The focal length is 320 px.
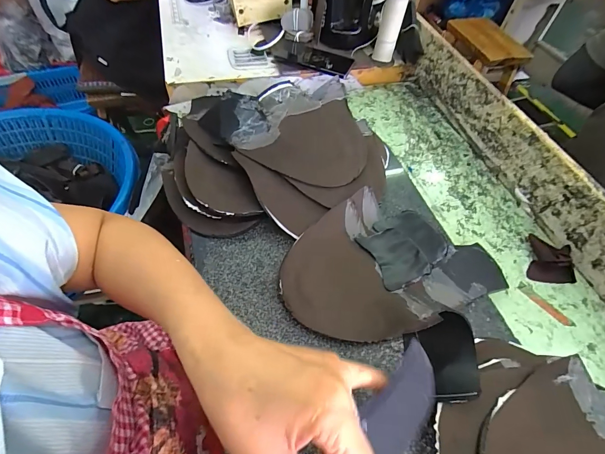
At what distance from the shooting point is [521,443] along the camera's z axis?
0.895 ft

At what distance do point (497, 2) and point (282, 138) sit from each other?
8.591 ft

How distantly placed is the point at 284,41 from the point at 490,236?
0.60m

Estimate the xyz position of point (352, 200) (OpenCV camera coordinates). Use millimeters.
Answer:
(68, -36, 437)

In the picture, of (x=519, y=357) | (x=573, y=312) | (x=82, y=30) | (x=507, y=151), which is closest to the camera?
(x=519, y=357)

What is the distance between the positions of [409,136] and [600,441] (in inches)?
19.53

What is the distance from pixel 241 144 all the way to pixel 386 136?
0.981ft

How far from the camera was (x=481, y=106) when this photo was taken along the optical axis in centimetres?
57.6

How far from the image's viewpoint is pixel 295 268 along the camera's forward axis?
1.252ft

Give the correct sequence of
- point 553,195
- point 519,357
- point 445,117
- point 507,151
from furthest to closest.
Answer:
point 445,117 → point 507,151 → point 553,195 → point 519,357

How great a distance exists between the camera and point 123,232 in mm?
285

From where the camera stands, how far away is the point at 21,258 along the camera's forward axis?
0.695ft

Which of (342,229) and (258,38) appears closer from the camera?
(342,229)

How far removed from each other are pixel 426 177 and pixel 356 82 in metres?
0.29

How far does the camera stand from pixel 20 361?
0.19 meters

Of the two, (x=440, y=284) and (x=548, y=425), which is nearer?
(x=548, y=425)

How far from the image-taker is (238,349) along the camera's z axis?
0.600 feet

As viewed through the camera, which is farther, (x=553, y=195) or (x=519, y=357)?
(x=553, y=195)

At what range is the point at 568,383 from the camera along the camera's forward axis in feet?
0.99

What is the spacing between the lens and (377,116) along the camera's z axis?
643 millimetres

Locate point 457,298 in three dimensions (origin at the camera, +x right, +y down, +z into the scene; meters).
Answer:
(0.185, 0.085, 0.381)

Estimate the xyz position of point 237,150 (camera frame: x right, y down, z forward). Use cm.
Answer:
(-8.9, -10.5, 43.9)

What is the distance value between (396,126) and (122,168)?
24.85 inches
